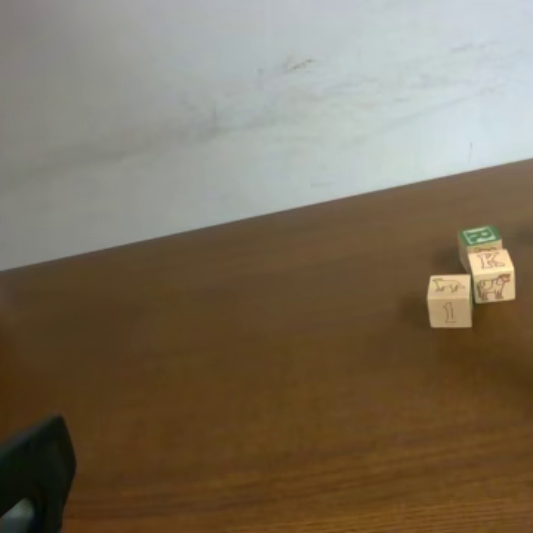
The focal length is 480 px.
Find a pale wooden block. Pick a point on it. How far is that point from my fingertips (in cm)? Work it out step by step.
Where the fingertips would meet: pixel (308, 437), depth ≈ 9.5 cm
Pale wooden block: pixel (450, 287), depth ≈ 35.7 cm
Forward = object depth - fingertip depth = 35.7 - 9.5 = 26.2 cm
Right of the fingertips ≈ 10.3 cm
Down from the fingertips ≈ -1.9 cm
Straight-line distance = sqrt(forward^2 + right^2 + down^2) = sqrt(26.2^2 + 10.3^2 + (-1.9)^2) = 28.2 cm
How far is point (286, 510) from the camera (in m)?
0.269
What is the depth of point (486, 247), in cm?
39.4
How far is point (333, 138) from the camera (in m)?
0.585
